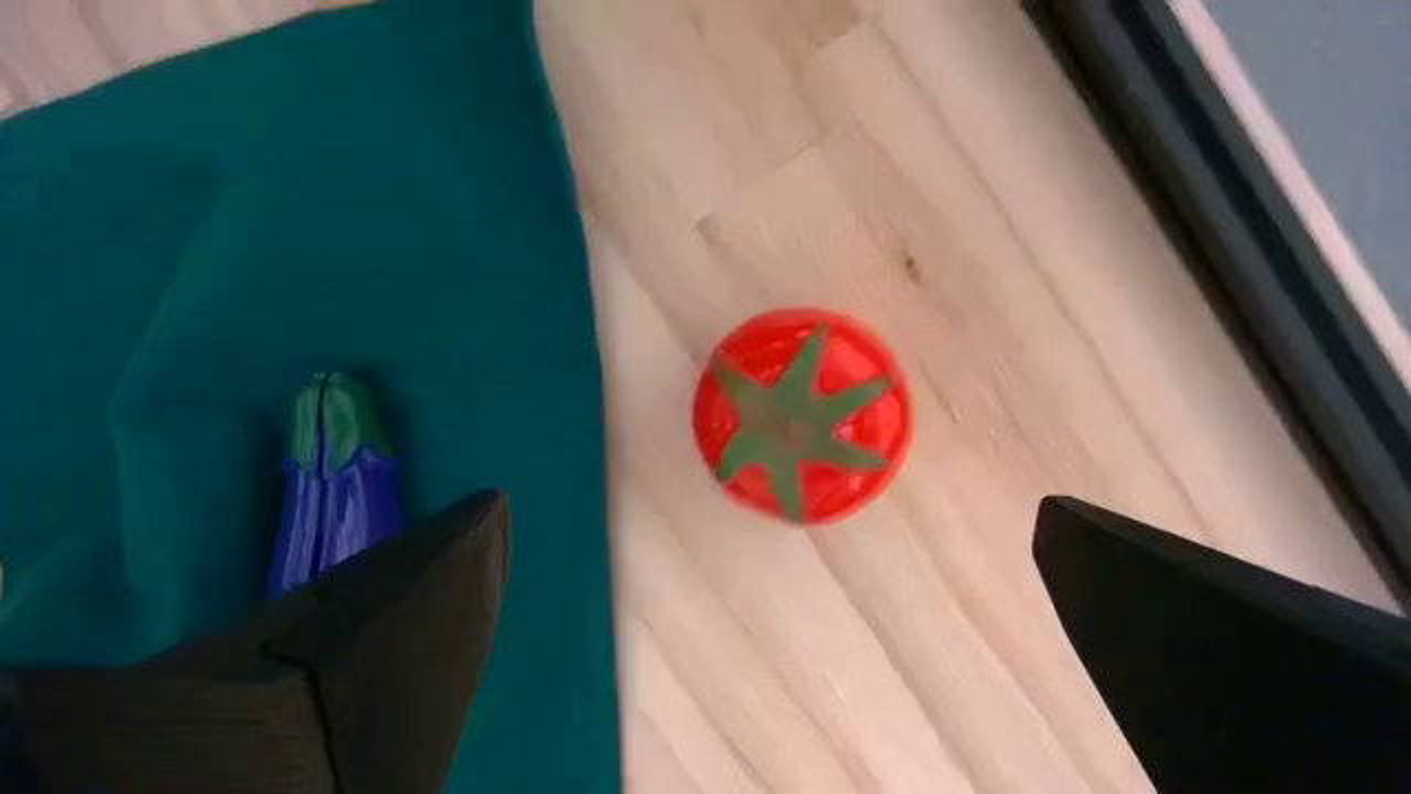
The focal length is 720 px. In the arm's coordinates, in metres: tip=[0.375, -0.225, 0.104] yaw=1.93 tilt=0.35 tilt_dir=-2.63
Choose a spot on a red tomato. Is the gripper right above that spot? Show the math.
Red tomato: at (803, 415)
Where the gripper would land: (759, 481)
Error right in the picture ≈ 0.010 m
Error up in the picture ≈ 0.015 m
Picture right, in the arm's axes = (cos(yaw), sin(yaw)) = (cos(1.93), sin(1.93)) = (-0.352, 0.936)
Picture up, in the arm's axes = (-sin(yaw), cos(yaw)) = (-0.936, -0.352)
Move = error right · picture right + error up · picture up = 0.010 · (-0.352, 0.936) + 0.015 · (-0.936, -0.352) = (-0.018, 0.004) m
Goal = tip + move = (0.375, -0.225) + (-0.018, 0.004) = (0.357, -0.221) m
Distance to move = √((-0.018)² + 0.004²) = 0.018 m
Lined up (within 0.02 m)? 0.018 < 0.02, so yes
